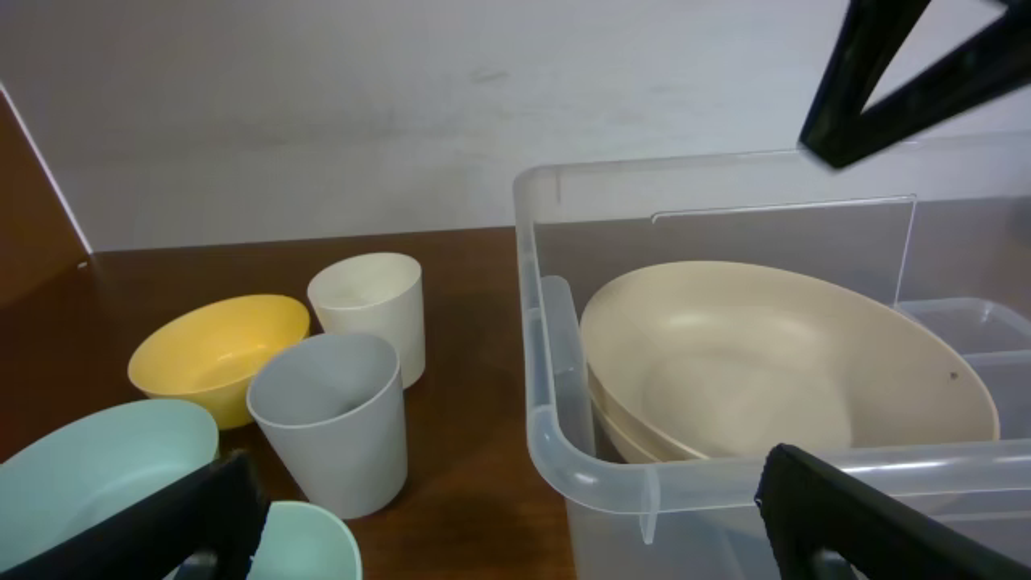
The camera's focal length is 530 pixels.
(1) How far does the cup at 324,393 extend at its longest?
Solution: approx. 101 millimeters
